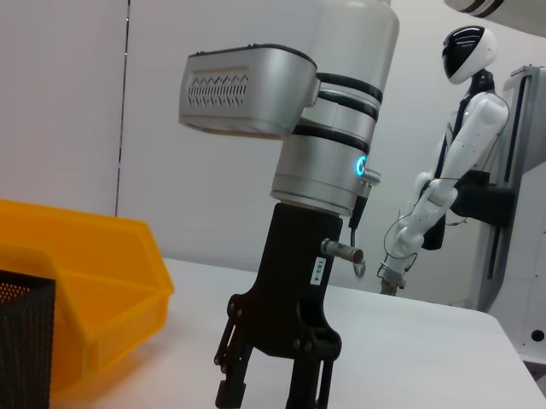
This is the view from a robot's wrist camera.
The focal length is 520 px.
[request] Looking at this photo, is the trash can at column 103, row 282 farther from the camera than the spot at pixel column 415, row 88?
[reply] no
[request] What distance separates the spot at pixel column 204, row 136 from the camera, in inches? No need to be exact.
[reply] 33 in
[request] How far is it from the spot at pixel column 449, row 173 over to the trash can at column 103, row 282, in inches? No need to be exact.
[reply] 61 in
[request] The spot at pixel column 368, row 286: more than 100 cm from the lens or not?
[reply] yes
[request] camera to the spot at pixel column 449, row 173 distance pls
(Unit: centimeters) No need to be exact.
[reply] 182 cm
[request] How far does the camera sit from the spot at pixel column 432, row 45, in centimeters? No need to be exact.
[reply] 233 cm
